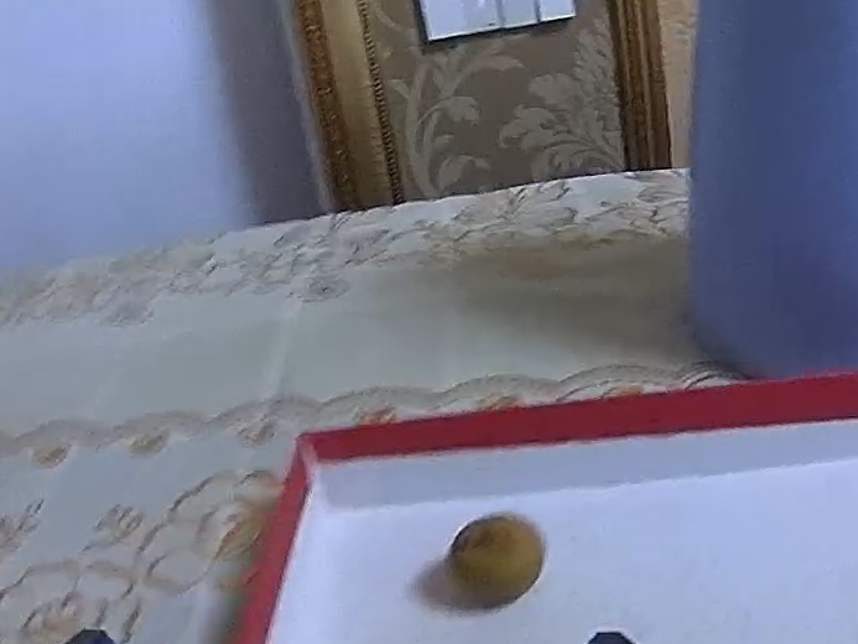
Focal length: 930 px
- Is the breadth of the brown fruit at pixel 495,557 smaller than 17 mm?
- No
